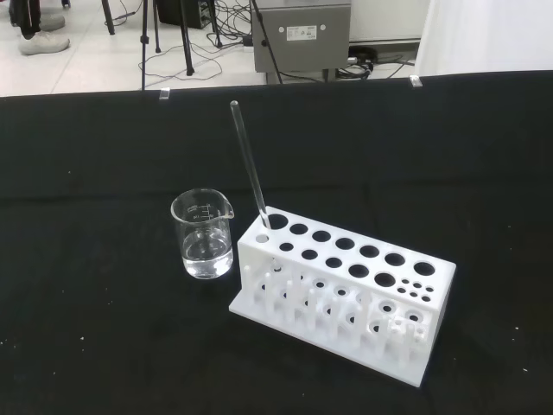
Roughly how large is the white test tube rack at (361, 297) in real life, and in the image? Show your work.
Physical size ≈ 23.1 cm
Edge pixels: (240, 262), (439, 326)
Size in pixels = √((439 - 240)² + (326 - 262)²) = 209 px
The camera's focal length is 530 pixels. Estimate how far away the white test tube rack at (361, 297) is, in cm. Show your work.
Distance from the camera = focal length · physical size / size in pixels = 530 · 23.1 / 209 = 58.6 cm
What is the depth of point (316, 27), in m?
2.404
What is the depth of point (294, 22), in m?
2.367
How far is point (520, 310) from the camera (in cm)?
62.3
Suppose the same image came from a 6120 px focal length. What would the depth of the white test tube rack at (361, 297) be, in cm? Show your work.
Distance from the camera = focal length · physical size / size in pixels = 6120 · 23.1 / 209 = 676.4 cm
